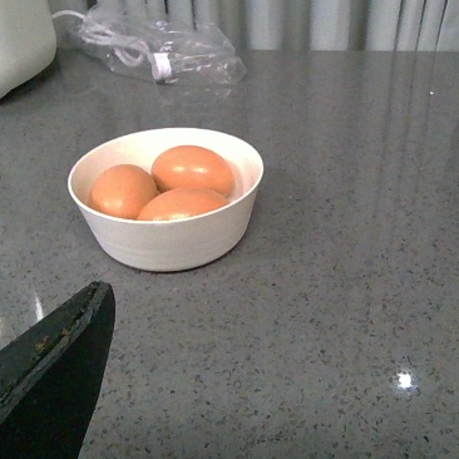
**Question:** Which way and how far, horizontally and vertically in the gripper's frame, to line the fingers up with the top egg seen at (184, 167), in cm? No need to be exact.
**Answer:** Left by 6 cm; down by 8 cm.

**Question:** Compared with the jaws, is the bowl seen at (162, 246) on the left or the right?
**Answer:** Left.

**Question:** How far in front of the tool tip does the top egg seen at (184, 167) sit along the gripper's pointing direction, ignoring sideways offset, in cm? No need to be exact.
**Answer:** 21 cm.

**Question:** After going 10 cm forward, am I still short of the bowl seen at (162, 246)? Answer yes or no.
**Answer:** Yes.

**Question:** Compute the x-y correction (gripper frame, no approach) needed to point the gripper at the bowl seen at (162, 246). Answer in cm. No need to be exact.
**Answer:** Left by 7 cm; down by 9 cm.

